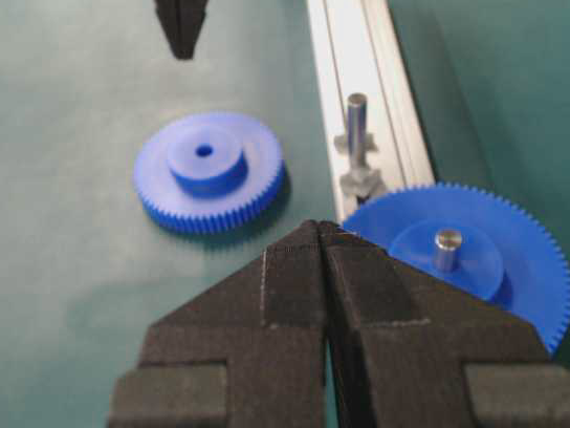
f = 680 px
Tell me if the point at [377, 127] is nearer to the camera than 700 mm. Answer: yes
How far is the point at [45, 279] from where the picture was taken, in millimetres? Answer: 442
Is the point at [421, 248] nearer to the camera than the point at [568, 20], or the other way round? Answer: point at [421, 248]
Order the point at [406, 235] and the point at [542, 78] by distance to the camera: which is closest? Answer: point at [406, 235]
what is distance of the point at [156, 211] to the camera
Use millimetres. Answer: 451
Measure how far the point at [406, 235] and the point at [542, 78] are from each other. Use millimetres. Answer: 242
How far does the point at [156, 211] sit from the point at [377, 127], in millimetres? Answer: 160
